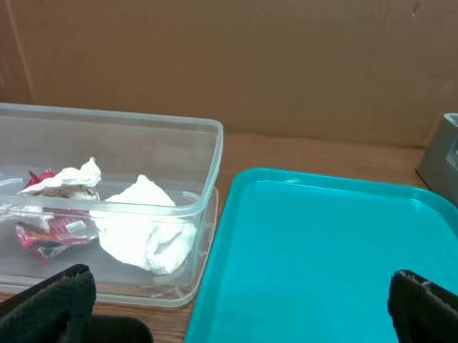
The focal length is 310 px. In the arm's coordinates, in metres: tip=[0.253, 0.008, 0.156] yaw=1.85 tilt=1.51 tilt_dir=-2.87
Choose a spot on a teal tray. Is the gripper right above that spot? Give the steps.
Teal tray: pixel (320, 232)
Going straight down, the gripper lands: below the picture
Gap right in the picture ≈ 0.106 m
Gap up in the picture ≈ 0.219 m
Picture right, in the arm's axes = (cos(yaw), sin(yaw)) = (cos(1.85), sin(1.85)) = (-0.276, 0.961)
Picture up, in the arm's axes = (-sin(yaw), cos(yaw)) = (-0.961, -0.276)
Move = gap right × picture right + gap up × picture up = 0.106 × (-0.276, 0.961) + 0.219 × (-0.961, -0.276) = (-0.240, 0.041) m
Target = tip + move = (0.253, 0.008) + (-0.240, 0.041) = (0.013, 0.049) m
Distance to move = √((-0.240)² + 0.041²) = 0.243 m
Lined up (within 0.02 m)? 0.243 ≥ 0.02, so no
